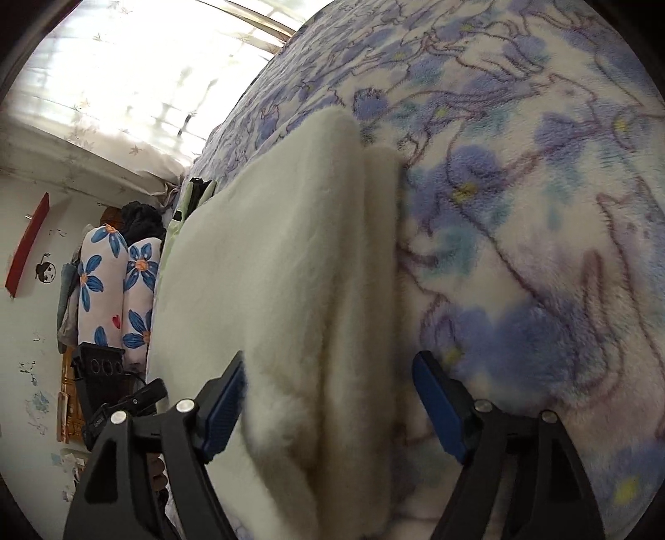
(1) How distant is the surface at <337, 159> from the surface at <205, 196>? Answer in a sentence.
Solution: The surface at <337, 159> lies at a distance from the surface at <205, 196> of about 0.471m.
(2) Tell me how far into the scene the surface at <435, 362> sits, measured from the camera. Answer in a sentence.
Solution: The z-distance from the camera to the surface at <435, 362> is 0.098m.
(3) how far away is the surface at <337, 159> from the camera in this shot
Answer in a sentence.
Solution: The distance from the camera to the surface at <337, 159> is 0.113m.
(4) does the camera sit more than 0.04m from the surface at <417, 426>
Return a boolean.
Solution: True
(5) Going by depth from the camera, is the surface at <205, 196> the nearer one relative to the surface at <375, 153>? Return a boolean.
Solution: False
(6) What's the range from the camera to the surface at <272, 134>? Answer in a sentence.
Solution: By my estimate, the surface at <272, 134> is 0.311m from the camera.
(7) How far does the camera sit from the surface at <459, 285>? Tell me briefly.
Solution: The surface at <459, 285> appears at a camera distance of 0.104m.
